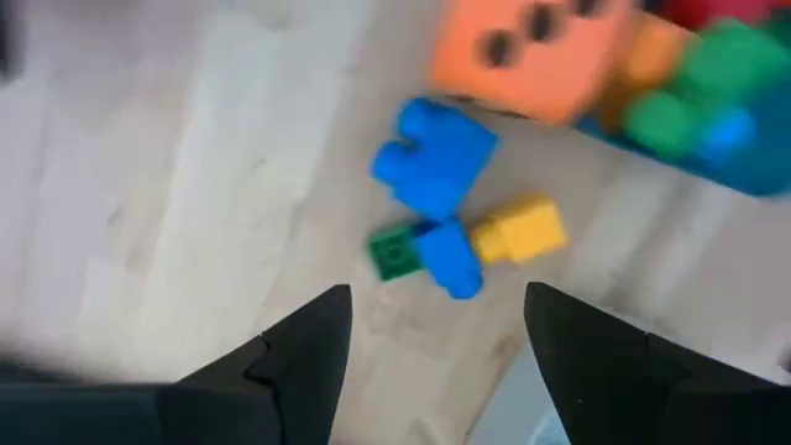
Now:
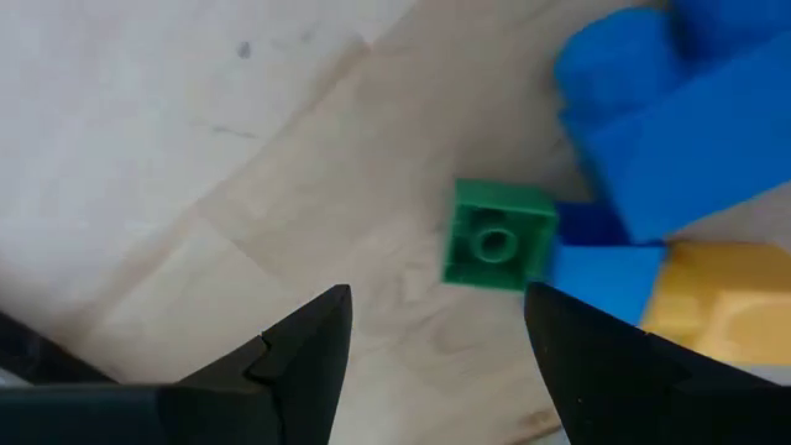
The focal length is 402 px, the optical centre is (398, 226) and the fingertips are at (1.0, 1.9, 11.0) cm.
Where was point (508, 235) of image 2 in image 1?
[399, 248]
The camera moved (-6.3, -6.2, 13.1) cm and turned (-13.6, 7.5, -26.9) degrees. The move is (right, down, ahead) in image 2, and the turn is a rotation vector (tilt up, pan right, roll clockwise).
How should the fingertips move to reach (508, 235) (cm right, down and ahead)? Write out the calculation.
Match in image 1: (399, 248)
Lens distortion: small
With the camera's turn undone = (399, 248) rotated by (13.6, -7.5, 26.9) degrees = (360, 140)
Disparity in x = 360 - 508 = -148 px
Pixels from centre = 360 - 398 = -38 px
Depth = (focal length * move right - pixels from centre * move ahead) / disparity = (402 * (-6.3) - (-38) * 13.1) / (-148) = (-2532.6 - (-497.8)) / (-148) = -2034.8 / (-148) = 13.7 cm
Right of the camera = (x - centre x) * depth / focal length = (508 - 398) * 13.7 / 402 = 3.7 cm
Down from the camera = (y - centre y) * depth / focal length = (235 - 226) * 13.7 / 402 = 0.3 cm
Offset = (right, down, depth) - fingertips = (3.7, 0.3, 13.7) - (1.0, 1.9, 11.0) = (2.7, -1.6, 2.7) cm
Between the fingers? no
